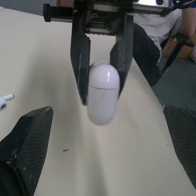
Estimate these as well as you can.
line length the case at (104, 96) to point (2, 146): 2.2 in
the case at (104, 96) depth (from camera): 3.7 in
point (86, 127) z-depth: 7.3 in
depth reading for point (34, 93): 8.4 in
proximity winner point (78, 189) vs point (4, 11): Point (78, 189)
point (4, 11) → point (86, 127) length: 19.6 in
camera depth of point (2, 146): 2.4 in
depth reading for point (33, 152): 2.7 in
